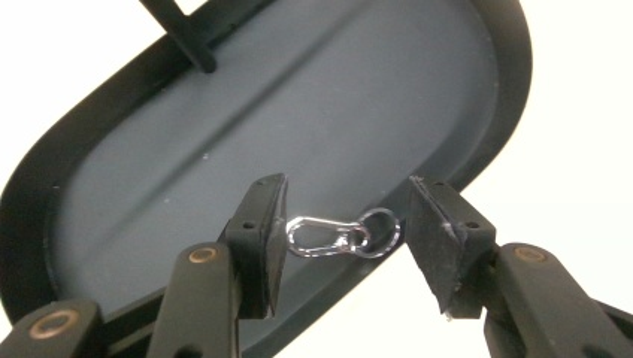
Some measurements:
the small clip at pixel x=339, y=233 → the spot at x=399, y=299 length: 0.052 m
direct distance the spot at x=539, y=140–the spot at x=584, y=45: 0.068 m
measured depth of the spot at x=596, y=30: 0.202 m
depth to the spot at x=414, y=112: 0.194 m
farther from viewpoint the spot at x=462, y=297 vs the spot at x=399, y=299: the spot at x=399, y=299
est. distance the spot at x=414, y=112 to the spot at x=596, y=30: 0.129 m
